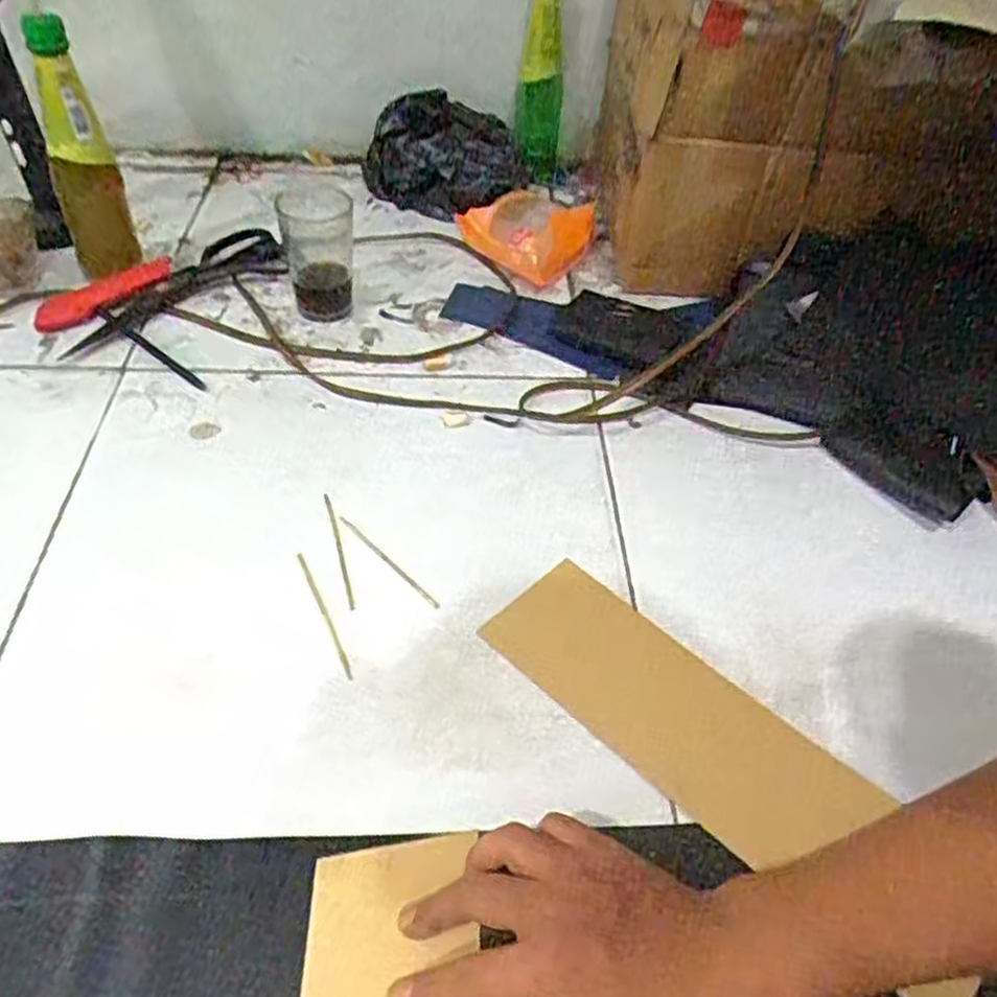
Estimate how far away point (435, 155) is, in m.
0.83
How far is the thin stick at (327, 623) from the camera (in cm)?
52.3
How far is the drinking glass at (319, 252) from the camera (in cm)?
72.3
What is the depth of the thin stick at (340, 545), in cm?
55.9
